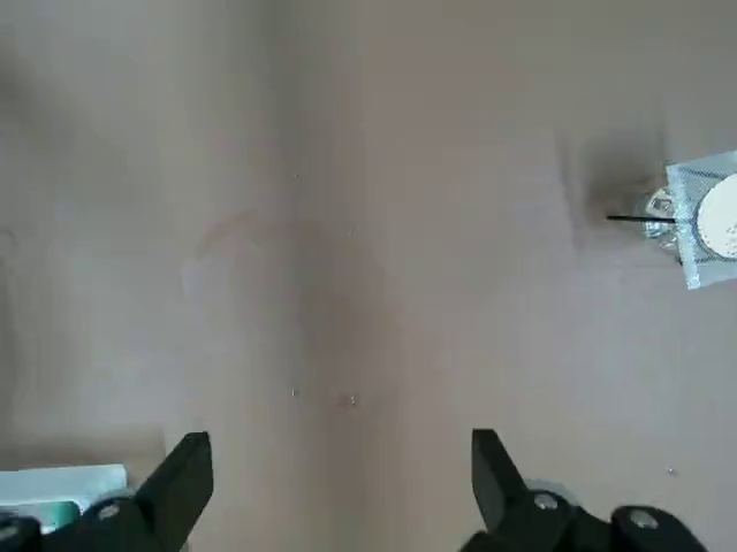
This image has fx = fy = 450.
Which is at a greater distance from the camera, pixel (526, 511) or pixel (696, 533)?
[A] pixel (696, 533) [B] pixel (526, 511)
A
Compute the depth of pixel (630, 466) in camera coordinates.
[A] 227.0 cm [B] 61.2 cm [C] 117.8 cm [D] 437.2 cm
B
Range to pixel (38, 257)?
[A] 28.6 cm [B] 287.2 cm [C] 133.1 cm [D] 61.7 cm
D
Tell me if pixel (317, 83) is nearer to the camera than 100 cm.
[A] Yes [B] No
A
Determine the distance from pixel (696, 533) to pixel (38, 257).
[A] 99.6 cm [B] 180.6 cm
A
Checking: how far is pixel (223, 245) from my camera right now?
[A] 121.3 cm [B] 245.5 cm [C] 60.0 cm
C
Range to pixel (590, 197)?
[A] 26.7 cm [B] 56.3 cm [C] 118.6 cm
B
